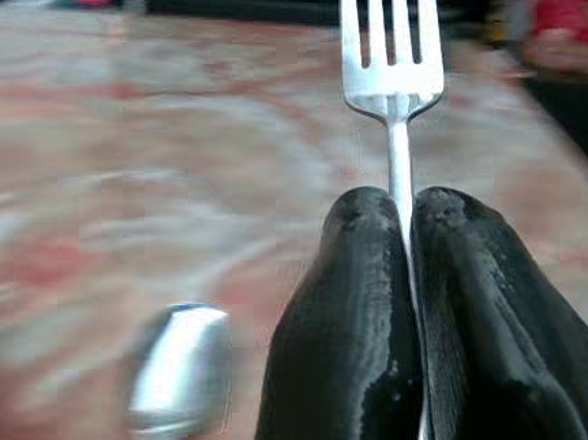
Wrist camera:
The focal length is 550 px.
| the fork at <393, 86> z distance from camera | 125 millimetres |
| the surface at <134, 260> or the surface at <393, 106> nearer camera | the surface at <393, 106> |
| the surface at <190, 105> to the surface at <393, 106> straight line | 395 millimetres |
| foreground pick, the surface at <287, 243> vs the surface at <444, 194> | the surface at <444, 194> |
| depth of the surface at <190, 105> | 494 millimetres |
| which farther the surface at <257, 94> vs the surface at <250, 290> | the surface at <257, 94> |
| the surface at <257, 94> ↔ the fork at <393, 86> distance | 417 millimetres |
